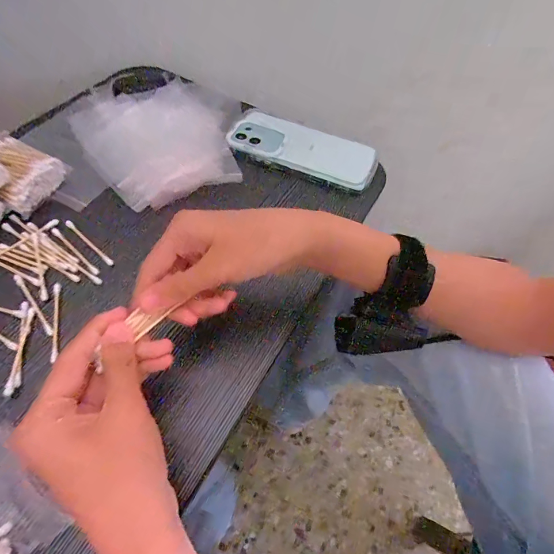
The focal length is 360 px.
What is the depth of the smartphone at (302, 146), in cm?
41.0
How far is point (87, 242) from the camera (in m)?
0.32
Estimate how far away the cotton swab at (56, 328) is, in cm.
28.1
